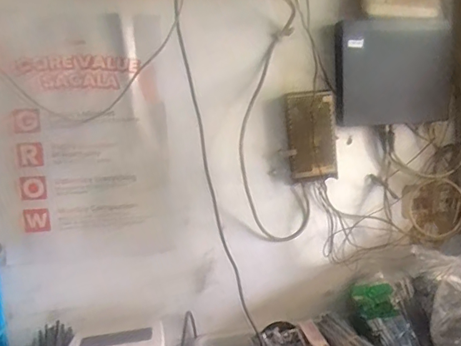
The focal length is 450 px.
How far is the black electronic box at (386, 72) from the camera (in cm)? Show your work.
Opposite edges: (335, 72), (452, 72)
True span ≈ 26.1 cm
Span in the image = 452 − 335 = 117 px
Distance = focal length × true span / span in the image = 450 × 26.1 / 117 = 100.4 cm
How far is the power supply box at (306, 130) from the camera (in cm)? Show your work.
Opposite edges: (306, 91), (315, 180)
True span ≈ 19.6 cm
Span in the image = √((315 − 306)² + (180 − 91)²) = 89 px
Distance = focal length × true span / span in the image = 450 × 19.6 / 89 = 99.1 cm
